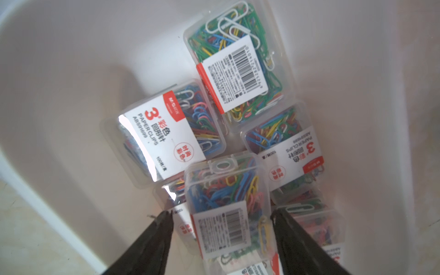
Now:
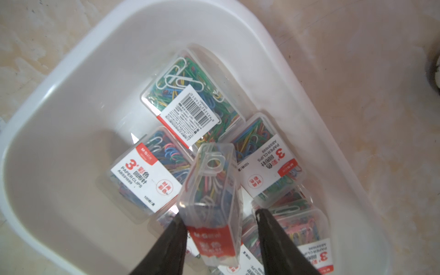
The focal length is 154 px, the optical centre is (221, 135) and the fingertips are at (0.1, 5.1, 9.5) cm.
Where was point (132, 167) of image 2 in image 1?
[152, 117]
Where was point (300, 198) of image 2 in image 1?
[315, 197]
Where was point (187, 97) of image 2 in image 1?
[240, 49]
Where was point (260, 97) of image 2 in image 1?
[306, 81]
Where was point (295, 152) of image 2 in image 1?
[325, 148]
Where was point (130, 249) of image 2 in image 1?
[130, 214]
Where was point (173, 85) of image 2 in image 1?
[226, 33]
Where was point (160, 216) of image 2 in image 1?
[166, 185]
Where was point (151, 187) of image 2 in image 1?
[168, 148]
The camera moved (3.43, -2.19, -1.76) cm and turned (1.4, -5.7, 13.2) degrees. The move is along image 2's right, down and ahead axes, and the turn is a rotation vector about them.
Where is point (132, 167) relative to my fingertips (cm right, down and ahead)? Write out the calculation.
Match in image 1: (152, 117)
Lens distortion: small
Without the rotation = (152, 117) rotated by (-1.4, 5.7, -13.2) degrees = (168, 135)
Parallax in x = 168 - 132 = 36 px
Pixels from centre = 168 - 221 = -53 px
Depth = (focal length * move right - pixels from centre * move ahead) / parallax = (154 * 3.43 - (-53) * (-1.76)) / 36 = (528.22 - 93.28) / 36 = 434.94 / 36 = 12.1 cm
Right of the camera ≈ -7.0 cm
Down from the camera ≈ 2.3 cm
Offset = (right, down, depth) - fingertips = (-7.0, 2.3, 12.1) - (0.1, 5.1, 9.5) = (-7.1, -2.8, 2.6) cm
Would closing now pinch that exact spot? no
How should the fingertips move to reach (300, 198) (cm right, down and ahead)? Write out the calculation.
Match in image 1: (315, 197)
Lens distortion: small
Without the rotation = (315, 197) rotated by (-1.4, 5.7, -13.2) degrees = (352, 179)
Parallax in x = 352 - 300 = 52 px
Pixels from centre = 352 - 221 = 131 px
Depth = (focal length * move right - pixels from centre * move ahead) / parallax = (154 * 3.43 - 131 * (-1.76)) / 52 = (528.22 - (-230.56)) / 52 = 758.78 / 52 = 14.6 cm
Right of the camera ≈ 7.5 cm
Down from the camera ≈ 5.5 cm
Offset = (right, down, depth) - fingertips = (7.5, 5.5, 14.6) - (0.1, 5.1, 9.5) = (7.4, 0.4, 5.1) cm
Would closing now pinch that exact spot? no
